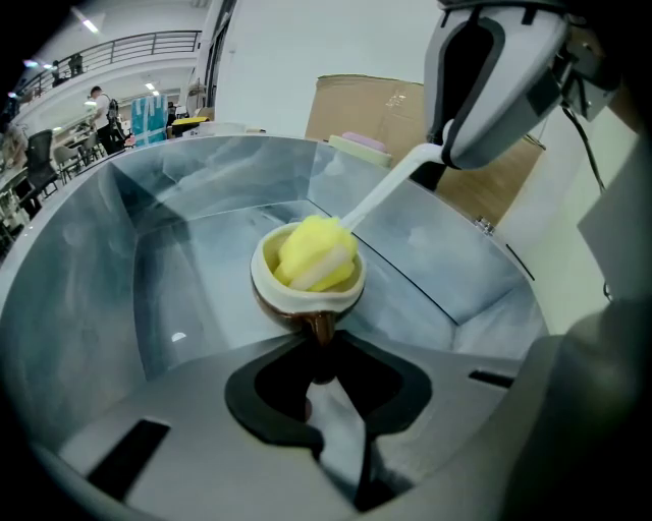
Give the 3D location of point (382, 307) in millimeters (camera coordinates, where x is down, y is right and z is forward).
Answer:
(66, 76, 188)

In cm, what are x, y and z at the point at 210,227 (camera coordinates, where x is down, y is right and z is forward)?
(-4.6, -17.2, 19.9)

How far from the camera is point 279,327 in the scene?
0.454 feet

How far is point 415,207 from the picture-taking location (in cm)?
19.1

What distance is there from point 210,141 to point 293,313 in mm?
239

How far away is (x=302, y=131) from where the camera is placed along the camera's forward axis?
1.577ft

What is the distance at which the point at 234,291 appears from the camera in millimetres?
147

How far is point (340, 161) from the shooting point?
24.8cm

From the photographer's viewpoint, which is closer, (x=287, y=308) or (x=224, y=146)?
(x=287, y=308)

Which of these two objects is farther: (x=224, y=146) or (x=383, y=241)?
(x=383, y=241)

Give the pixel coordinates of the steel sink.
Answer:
[112,286]

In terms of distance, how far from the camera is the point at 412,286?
0.232 m

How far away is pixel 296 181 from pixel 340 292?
273mm

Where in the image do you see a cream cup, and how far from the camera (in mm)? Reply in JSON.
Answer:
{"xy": [306, 290], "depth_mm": 105}

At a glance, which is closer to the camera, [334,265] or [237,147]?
[334,265]

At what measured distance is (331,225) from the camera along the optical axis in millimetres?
108

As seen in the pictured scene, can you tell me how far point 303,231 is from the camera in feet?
0.363

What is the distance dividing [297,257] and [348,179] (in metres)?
0.211

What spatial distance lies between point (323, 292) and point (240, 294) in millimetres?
99
